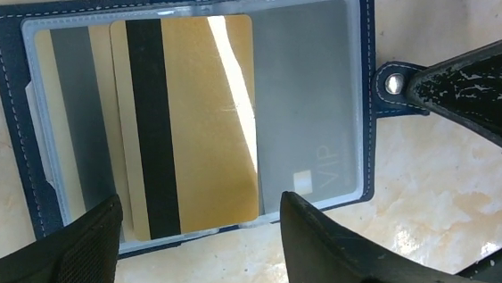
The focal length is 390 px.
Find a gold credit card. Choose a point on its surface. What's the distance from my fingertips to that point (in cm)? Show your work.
Where the fingertips would meet: at (203, 202), depth ≈ 14.9 cm
Gold credit card: at (182, 57), depth ≈ 14.8 cm
Ahead = object depth − fingertip depth = 14.8 − 14.9 = -0.1 cm
Right of the fingertips ≈ -0.8 cm
Down from the fingertips ≈ -5.5 cm
Straight-line distance = √(ahead² + right² + down²) = √((-0.1)² + (-0.8)² + (-5.5)²) = 5.6 cm
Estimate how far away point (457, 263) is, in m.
0.236
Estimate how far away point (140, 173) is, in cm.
15.4
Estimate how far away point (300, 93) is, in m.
0.171
